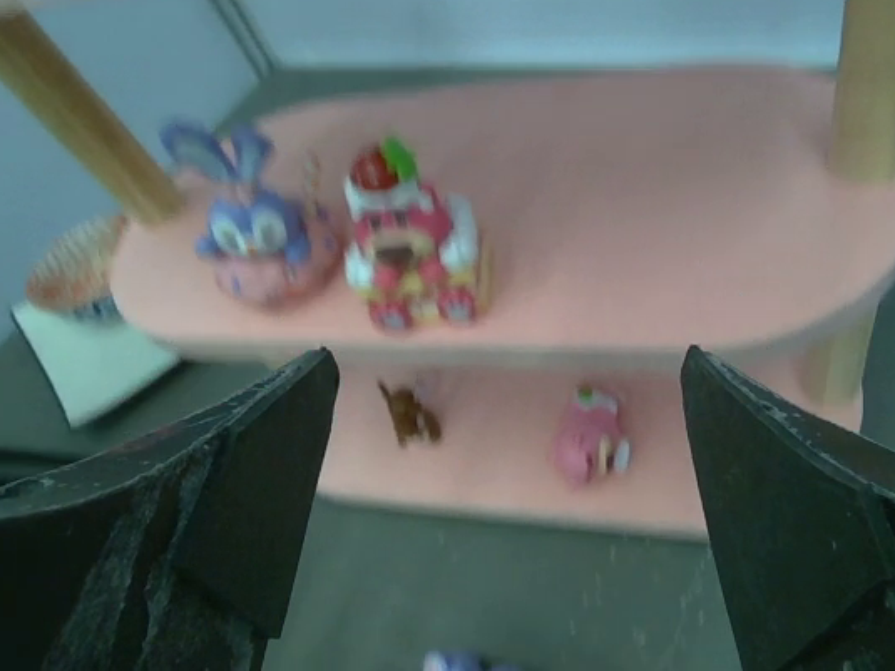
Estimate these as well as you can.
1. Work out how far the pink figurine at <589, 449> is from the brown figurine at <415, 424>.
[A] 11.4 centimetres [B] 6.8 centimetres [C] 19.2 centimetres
A
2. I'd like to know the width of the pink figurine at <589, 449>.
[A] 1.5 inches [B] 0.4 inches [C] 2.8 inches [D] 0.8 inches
A
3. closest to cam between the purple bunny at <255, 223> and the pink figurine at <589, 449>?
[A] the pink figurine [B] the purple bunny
B
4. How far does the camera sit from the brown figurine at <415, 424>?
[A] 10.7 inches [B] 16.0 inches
B
